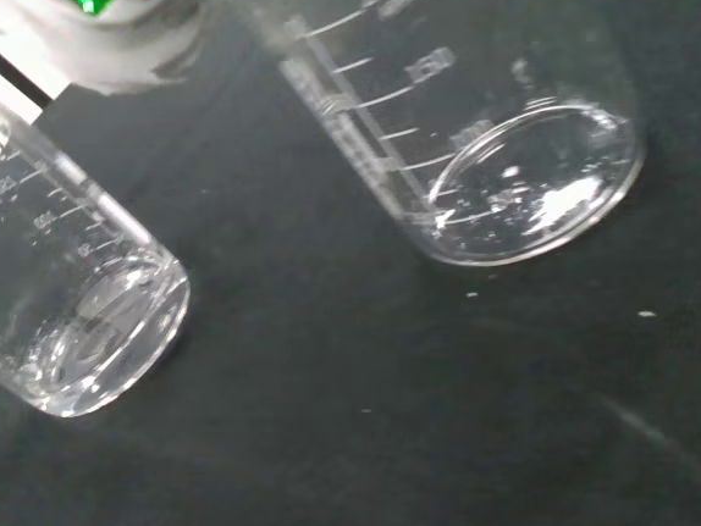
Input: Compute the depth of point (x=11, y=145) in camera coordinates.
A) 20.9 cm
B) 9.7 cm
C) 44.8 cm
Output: A
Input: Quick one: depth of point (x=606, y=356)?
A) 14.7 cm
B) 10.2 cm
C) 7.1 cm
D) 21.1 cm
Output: A
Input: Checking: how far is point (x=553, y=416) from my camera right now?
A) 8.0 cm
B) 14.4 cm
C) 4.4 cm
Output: B
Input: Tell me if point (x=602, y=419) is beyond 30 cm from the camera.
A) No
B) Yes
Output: A
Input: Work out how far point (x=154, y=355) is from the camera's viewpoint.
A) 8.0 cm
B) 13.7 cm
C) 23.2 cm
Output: C
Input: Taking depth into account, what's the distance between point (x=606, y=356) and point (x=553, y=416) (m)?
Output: 0.016 m
